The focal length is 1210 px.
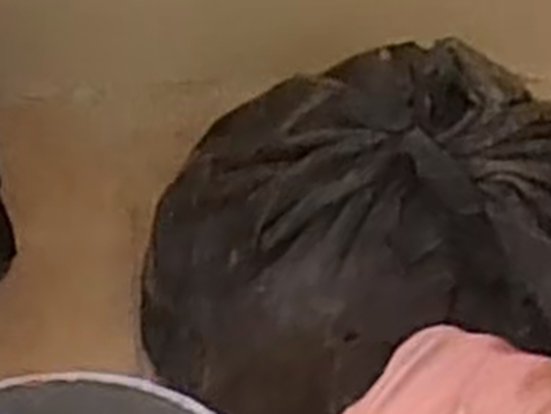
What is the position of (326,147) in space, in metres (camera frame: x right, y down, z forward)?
(0.024, -0.028, 0.577)

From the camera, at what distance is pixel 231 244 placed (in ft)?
2.027

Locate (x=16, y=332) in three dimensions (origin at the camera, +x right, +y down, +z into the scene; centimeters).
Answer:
(-14.2, 6.9, 65.2)

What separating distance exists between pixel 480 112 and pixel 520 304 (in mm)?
90

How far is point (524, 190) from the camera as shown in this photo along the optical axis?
54.5 cm

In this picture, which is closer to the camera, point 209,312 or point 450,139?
point 450,139

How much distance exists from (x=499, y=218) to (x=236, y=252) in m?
0.139

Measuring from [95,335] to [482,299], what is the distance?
0.217m

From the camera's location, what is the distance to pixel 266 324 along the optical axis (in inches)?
22.08

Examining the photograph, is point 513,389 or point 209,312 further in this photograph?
point 209,312

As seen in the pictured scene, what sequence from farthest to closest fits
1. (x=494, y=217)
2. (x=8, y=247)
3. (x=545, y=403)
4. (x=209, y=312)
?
(x=8, y=247), (x=209, y=312), (x=494, y=217), (x=545, y=403)

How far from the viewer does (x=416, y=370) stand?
0.361 metres

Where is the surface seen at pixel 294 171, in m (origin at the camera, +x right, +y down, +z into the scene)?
(0.009, -0.017, 0.581)

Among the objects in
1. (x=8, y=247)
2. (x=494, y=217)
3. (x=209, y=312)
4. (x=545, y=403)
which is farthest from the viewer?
(x=8, y=247)

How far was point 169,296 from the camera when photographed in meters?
0.638

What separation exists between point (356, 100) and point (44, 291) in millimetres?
211

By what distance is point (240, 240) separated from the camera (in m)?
0.610

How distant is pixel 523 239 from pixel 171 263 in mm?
194

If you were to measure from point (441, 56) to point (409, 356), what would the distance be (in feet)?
0.681

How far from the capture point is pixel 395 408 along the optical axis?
13.92 inches

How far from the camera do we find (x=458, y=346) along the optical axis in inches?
14.21

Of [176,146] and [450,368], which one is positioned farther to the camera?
[176,146]

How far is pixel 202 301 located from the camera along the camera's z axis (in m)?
0.621
